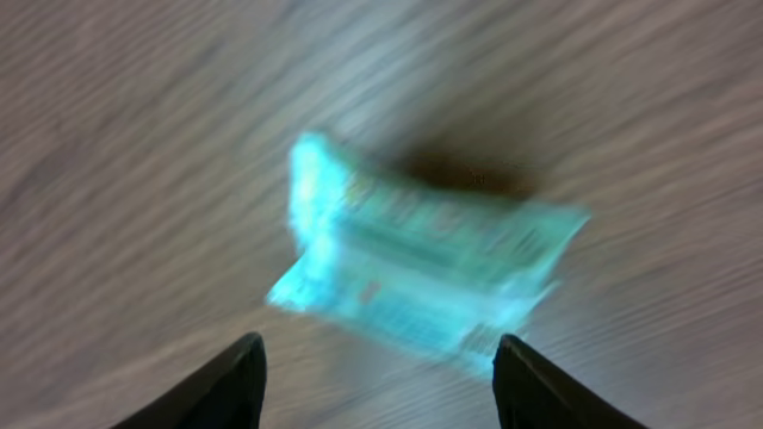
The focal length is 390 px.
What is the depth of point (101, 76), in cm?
18.2
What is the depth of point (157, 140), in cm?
18.8
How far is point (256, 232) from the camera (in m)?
0.197
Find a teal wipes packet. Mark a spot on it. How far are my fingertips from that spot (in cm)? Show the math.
Where the fingertips would meet: pixel (377, 354), depth ≈ 9.5 cm
Teal wipes packet: pixel (422, 268), depth ≈ 17.1 cm
Forward = object depth - fingertip depth = 17.1 - 9.5 = 7.6 cm
Right of the fingertips ≈ 2.0 cm
Down from the fingertips ≈ -1.0 cm
Total distance = sqrt(forward^2 + right^2 + down^2) = sqrt(7.6^2 + 2.0^2 + (-1.0)^2) = 7.9 cm
